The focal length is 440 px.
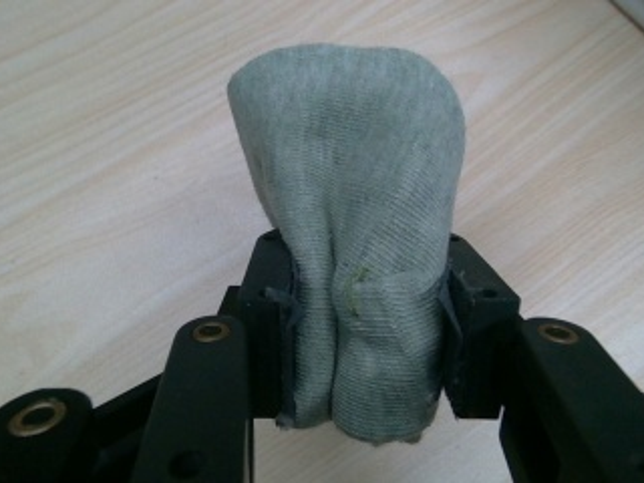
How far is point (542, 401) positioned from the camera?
0.201 ft

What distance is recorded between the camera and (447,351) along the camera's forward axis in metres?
0.084

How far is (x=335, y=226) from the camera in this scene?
0.292ft

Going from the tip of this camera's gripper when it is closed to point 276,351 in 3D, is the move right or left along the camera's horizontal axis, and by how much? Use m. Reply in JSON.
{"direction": "left", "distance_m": 0.017}

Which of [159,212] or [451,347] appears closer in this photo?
[451,347]

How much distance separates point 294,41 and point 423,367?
16.9 cm

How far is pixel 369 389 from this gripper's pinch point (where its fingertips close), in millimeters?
36

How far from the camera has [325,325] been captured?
8.8cm

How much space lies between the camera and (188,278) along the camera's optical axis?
171 millimetres

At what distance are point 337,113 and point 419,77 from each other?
1.8 centimetres

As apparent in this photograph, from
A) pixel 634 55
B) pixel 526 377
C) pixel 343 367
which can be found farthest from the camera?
pixel 634 55

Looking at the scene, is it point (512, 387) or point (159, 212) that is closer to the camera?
point (512, 387)

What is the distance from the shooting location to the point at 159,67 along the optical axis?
0.198 m

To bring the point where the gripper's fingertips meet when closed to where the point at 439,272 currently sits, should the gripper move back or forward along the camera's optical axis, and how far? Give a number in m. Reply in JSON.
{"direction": "back", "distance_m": 0.026}

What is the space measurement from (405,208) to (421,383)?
34 millimetres

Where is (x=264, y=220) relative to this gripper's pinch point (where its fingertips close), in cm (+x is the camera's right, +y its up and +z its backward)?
(-3.2, 1.6, -6.4)

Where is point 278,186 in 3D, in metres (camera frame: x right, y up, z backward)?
(-0.009, 0.011, -0.090)

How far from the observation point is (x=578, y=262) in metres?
0.171

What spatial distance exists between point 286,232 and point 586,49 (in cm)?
19.0

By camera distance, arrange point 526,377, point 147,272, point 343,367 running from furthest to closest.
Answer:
point 147,272
point 343,367
point 526,377

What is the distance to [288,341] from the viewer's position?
81 mm

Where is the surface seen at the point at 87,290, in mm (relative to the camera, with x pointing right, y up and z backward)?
(-92, -19, -170)

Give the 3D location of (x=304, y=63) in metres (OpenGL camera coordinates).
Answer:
(-0.003, 0.036, -0.088)

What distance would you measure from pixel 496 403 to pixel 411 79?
63 millimetres

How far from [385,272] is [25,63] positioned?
20.8cm

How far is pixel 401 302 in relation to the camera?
0.083m

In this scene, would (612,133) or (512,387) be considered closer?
(512,387)
